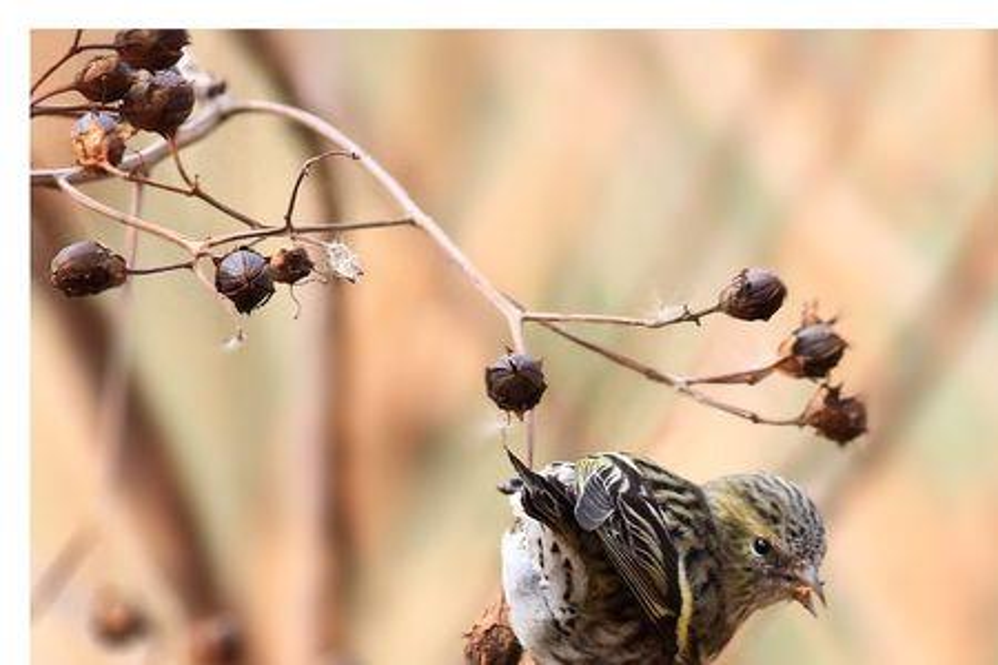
1. How far does the camera sit from the dried seed pod @ column 87, row 269? I need it in inches. No need to be exact.
Approximately 18 inches
2. How far would I have to move to get from the dried seed pod @ column 87, row 269 to the point at column 49, row 526 in a straight line? I need it in inches. No need to be exact.
Approximately 4 inches
3. From the point at column 872, row 289, how far is the point at column 704, row 94? I need it in inches. No need to be exact.
Approximately 2 inches
4. Please report the distance between the lens and the point at column 639, row 218. I need it in inches. No need to be exact.
Approximately 22 inches
5. depth from camera for the point at column 49, row 526
I need it in inches. No need to be exact.
Approximately 21 inches
